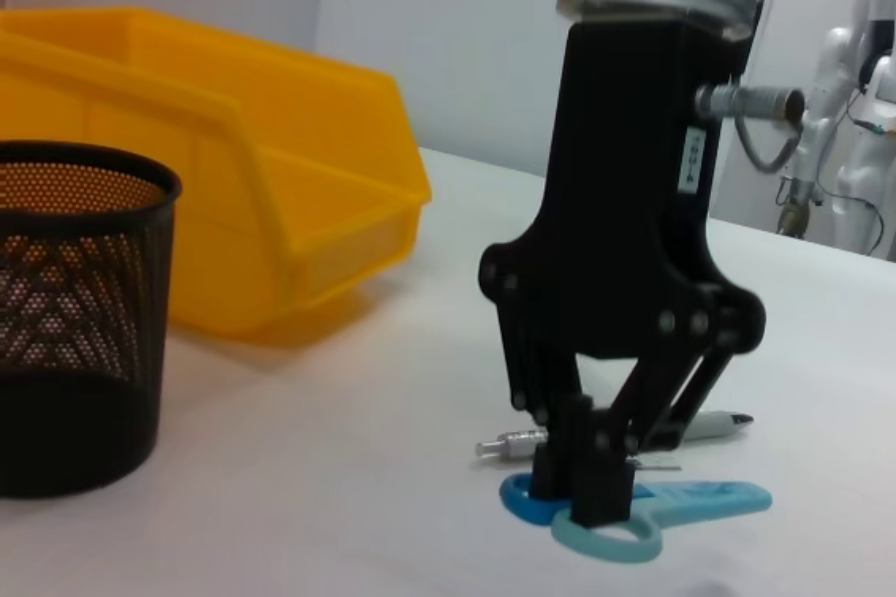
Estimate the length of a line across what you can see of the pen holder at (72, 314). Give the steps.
Physical span: about 12.8 cm
Edge pixels: (91, 146), (91, 490)
Apparent span = 490 - 146 = 344 px
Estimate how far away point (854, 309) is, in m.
0.675
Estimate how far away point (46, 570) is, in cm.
30.2
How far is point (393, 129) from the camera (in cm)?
53.6
